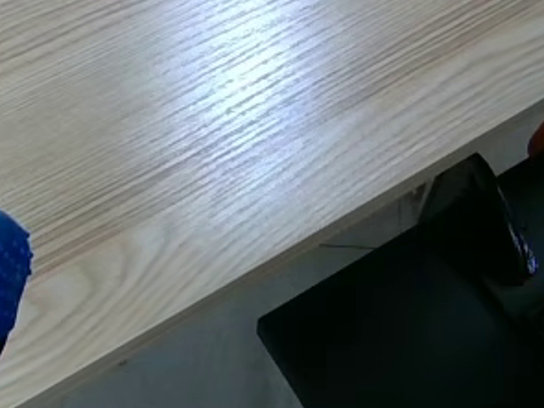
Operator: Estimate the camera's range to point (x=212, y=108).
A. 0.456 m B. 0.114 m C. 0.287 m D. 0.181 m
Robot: C. 0.287 m
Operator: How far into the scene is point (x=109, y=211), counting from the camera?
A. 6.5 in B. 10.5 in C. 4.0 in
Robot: B. 10.5 in
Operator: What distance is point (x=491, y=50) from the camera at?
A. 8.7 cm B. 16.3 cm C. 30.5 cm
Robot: C. 30.5 cm
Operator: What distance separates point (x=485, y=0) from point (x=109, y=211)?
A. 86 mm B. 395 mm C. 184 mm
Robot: C. 184 mm
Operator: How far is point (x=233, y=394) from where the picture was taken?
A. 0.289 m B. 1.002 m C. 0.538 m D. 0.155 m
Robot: B. 1.002 m
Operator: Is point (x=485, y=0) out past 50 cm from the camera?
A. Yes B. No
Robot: B. No
